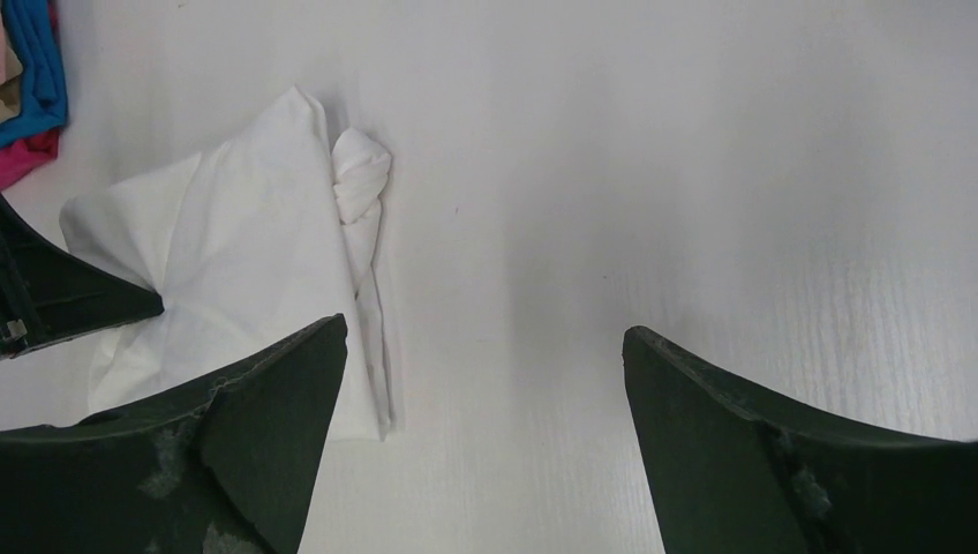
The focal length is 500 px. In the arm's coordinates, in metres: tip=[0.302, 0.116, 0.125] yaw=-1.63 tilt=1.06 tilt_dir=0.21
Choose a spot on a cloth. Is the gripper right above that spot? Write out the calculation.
Cloth: pixel (215, 230)
Spot straight below the gripper: (581, 336)
Error right in the picture: about -0.241 m
Error up in the picture: about 0.070 m
Picture right, in the arm's axes = (cos(yaw), sin(yaw)) = (cos(-1.63), sin(-1.63)) = (-0.059, -0.998)
Picture up, in the arm's axes = (-sin(yaw), cos(yaw)) = (0.998, -0.059)
Move = error right * picture right + error up * picture up = -0.241 * (-0.059, -0.998) + 0.070 * (0.998, -0.059) = (0.084, 0.236) m
New position = tip + move = (0.302, 0.116) + (0.084, 0.236) = (0.386, 0.352) m
Length of the move = sqrt(0.084^2 + 0.236^2) = 0.251 m
Lined up (within 0.02 m)? 0.251 >= 0.02, so no
